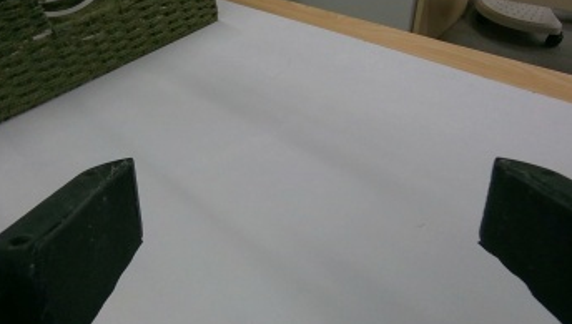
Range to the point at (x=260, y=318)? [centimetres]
22.2 centimetres
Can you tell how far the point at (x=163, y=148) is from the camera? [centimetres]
34.0 centimetres
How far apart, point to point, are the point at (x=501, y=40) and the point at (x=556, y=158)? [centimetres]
163.3 centimetres
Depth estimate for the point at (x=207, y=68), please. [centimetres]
44.3 centimetres
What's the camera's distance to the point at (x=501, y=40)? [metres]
1.641 metres
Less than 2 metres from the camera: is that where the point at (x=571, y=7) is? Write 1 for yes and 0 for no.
1
